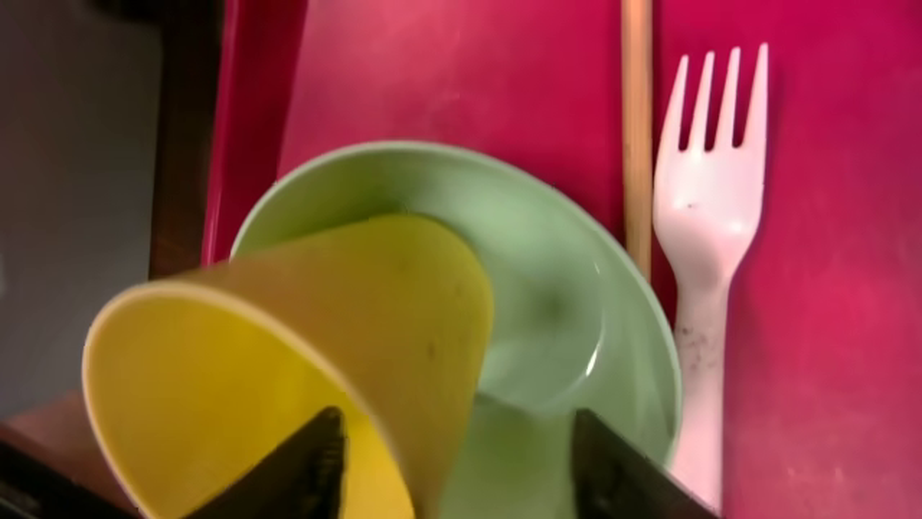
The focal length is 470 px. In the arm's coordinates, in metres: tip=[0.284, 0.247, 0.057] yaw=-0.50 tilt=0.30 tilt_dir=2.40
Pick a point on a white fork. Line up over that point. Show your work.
White fork: at (708, 172)
Where the gripper would land: (455, 430)
Offset right in the picture ≈ 0.049 m
Offset up in the picture ≈ 0.044 m
Picture right, in the arm's axes = (cos(yaw), sin(yaw)) = (cos(-0.50), sin(-0.50)) = (0.878, -0.479)
Picture up, in the arm's axes = (-sin(yaw), cos(yaw)) = (0.479, 0.878)
Move = offset right × picture right + offset up × picture up = 0.049 × (0.878, -0.479) + 0.044 × (0.479, 0.878) = (0.064, 0.015) m
New position = tip + move = (0.284, 0.247) + (0.064, 0.015) = (0.348, 0.262) m
Length of the move = √(0.064² + 0.015²) = 0.066 m
Lined up before moving (within 0.02 m)? 0.066 ≥ 0.02, so no
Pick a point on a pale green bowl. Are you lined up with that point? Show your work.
Pale green bowl: at (561, 289)
Where the gripper would land: (455, 430)
Offset right in the picture ≈ 0.015 m
Offset up in the picture ≈ 0.006 m
Picture right, in the arm's axes = (cos(yaw), sin(yaw)) = (cos(-0.50), sin(-0.50)) = (0.878, -0.479)
Picture up, in the arm's axes = (-sin(yaw), cos(yaw)) = (0.479, 0.878)
Move = offset right × picture right + offset up × picture up = 0.015 × (0.878, -0.479) + 0.006 × (0.479, 0.878) = (0.016, -0.002) m
New position = tip + move = (0.284, 0.247) + (0.016, -0.002) = (0.300, 0.245) m
Length of the move = √(0.016² + (-0.002)²) = 0.016 m
Lined up (within 0.02 m)? 0.016 < 0.02, so yes
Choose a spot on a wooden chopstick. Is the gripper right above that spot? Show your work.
Wooden chopstick: at (636, 117)
Where the gripper would land: (455, 430)
Offset right in the picture ≈ 0.030 m
Offset up in the picture ≈ 0.057 m
Picture right, in the arm's axes = (cos(yaw), sin(yaw)) = (cos(-0.50), sin(-0.50)) = (0.878, -0.479)
Picture up, in the arm's axes = (-sin(yaw), cos(yaw)) = (0.479, 0.878)
Move = offset right × picture right + offset up × picture up = 0.030 × (0.878, -0.479) + 0.057 × (0.479, 0.878) = (0.054, 0.036) m
New position = tip + move = (0.284, 0.247) + (0.054, 0.036) = (0.338, 0.283) m
Length of the move = √(0.054² + 0.036²) = 0.065 m
Lined up (within 0.02 m)? 0.065 ≥ 0.02, so no
